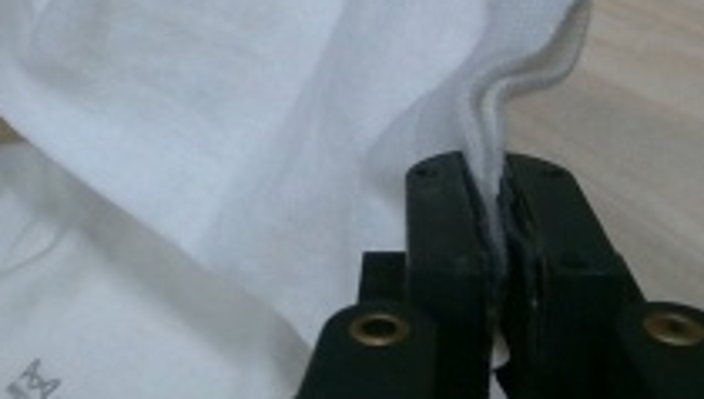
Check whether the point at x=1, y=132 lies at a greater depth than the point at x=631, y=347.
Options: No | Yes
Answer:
Yes
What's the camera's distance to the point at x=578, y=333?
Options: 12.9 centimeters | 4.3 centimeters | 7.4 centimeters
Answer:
7.4 centimeters
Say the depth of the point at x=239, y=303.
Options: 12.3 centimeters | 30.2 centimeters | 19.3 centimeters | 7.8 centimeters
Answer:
19.3 centimeters
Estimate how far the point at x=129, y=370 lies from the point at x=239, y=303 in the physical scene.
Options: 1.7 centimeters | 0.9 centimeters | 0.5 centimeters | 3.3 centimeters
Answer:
3.3 centimeters
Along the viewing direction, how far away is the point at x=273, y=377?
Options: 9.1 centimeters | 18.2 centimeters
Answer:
18.2 centimeters
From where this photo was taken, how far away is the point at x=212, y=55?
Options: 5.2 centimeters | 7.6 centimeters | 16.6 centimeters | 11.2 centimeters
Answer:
16.6 centimeters
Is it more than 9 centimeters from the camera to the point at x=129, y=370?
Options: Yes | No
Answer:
Yes
